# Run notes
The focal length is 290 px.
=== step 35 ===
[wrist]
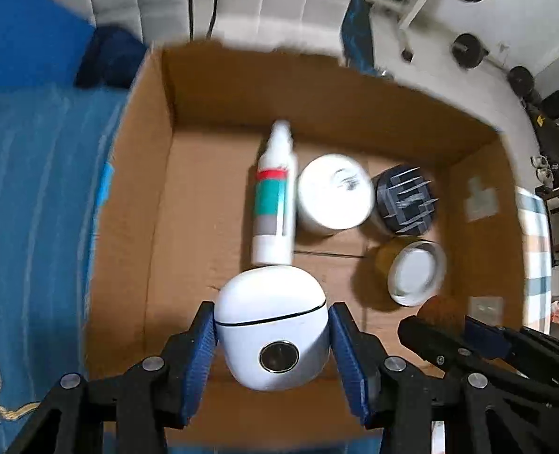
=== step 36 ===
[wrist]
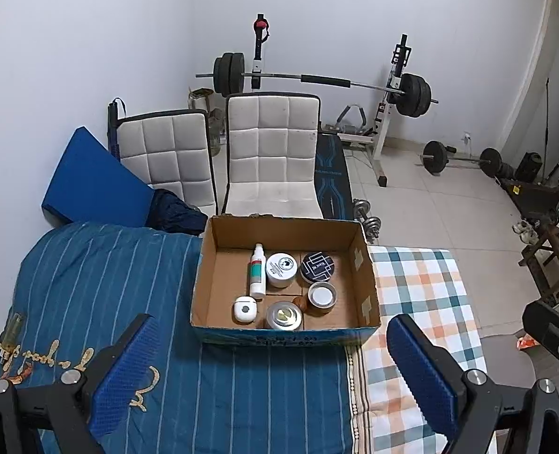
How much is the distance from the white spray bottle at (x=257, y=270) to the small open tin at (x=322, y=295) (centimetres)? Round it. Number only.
15
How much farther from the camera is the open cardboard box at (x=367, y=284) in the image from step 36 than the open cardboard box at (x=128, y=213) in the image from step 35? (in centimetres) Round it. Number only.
39
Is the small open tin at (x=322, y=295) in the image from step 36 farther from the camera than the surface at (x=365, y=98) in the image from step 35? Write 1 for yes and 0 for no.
1
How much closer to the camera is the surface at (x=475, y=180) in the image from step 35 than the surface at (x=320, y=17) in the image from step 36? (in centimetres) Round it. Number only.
135
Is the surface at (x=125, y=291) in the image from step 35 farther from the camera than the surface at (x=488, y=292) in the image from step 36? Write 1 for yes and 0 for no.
0
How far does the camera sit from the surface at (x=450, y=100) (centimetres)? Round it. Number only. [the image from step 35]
144
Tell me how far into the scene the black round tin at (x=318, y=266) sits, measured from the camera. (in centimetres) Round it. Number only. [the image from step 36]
63
